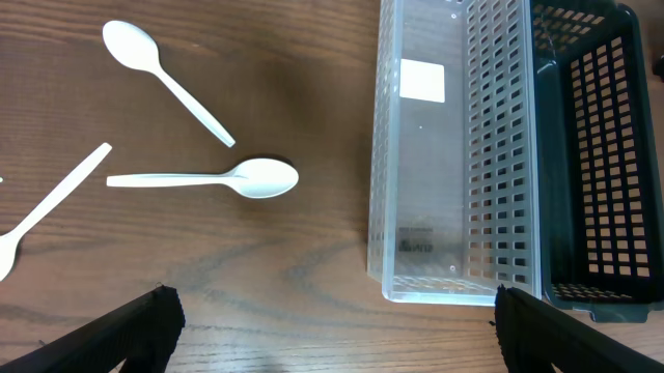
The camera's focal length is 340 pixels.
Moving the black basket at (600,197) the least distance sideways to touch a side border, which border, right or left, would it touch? right
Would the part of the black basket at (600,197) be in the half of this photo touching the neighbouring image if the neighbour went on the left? no
